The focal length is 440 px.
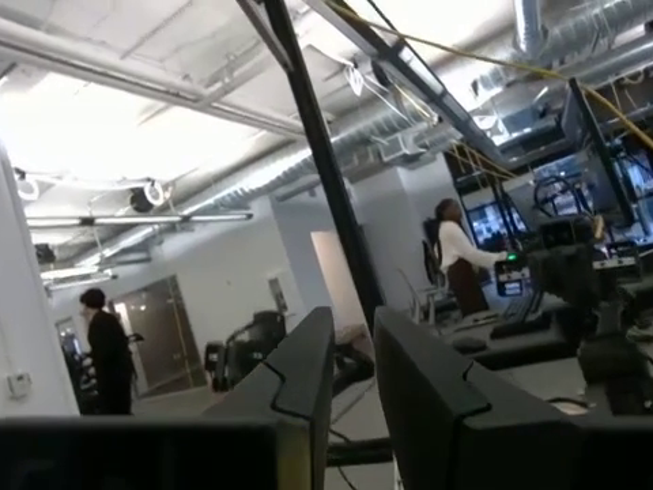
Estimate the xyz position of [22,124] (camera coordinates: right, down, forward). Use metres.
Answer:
(-2.299, -0.910, 3.269)

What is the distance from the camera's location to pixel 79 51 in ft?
8.69

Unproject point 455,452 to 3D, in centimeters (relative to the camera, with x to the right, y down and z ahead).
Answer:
(1.8, 2.9, 6.2)

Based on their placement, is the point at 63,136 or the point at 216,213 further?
the point at 216,213

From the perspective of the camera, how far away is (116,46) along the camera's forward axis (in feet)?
9.53

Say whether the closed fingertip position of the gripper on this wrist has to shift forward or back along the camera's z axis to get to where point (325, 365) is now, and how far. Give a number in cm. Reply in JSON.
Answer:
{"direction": "back", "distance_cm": 3.4}

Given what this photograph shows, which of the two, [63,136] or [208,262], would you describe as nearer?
[63,136]

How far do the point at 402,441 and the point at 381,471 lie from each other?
86.2cm

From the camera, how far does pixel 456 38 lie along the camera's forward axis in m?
4.03

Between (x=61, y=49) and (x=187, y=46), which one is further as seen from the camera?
(x=187, y=46)

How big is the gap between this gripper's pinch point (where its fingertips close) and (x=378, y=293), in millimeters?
737

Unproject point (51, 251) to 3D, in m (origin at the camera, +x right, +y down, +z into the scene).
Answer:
(-3.386, 0.076, 5.322)

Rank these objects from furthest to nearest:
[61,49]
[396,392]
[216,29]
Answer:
[216,29] > [61,49] > [396,392]

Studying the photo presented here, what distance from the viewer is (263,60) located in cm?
334.4

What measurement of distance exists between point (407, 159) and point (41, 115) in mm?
3786

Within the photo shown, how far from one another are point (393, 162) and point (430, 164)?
44.4 centimetres

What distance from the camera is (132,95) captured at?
3.44 meters

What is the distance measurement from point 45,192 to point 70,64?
211.6 centimetres

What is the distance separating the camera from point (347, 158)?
5.28 m

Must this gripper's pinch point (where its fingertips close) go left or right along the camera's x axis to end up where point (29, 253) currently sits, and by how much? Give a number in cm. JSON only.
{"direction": "left", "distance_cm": 184.5}

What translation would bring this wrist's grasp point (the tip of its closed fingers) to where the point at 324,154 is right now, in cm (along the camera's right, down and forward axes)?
(-1.3, -18.7, 71.2)

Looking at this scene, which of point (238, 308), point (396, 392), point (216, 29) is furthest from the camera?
point (238, 308)

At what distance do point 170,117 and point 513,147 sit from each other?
3771 mm

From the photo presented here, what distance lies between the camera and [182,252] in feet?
18.09

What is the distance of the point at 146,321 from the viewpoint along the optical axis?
5370mm

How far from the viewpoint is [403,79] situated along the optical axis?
9.798ft

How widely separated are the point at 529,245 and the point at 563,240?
0.154 feet
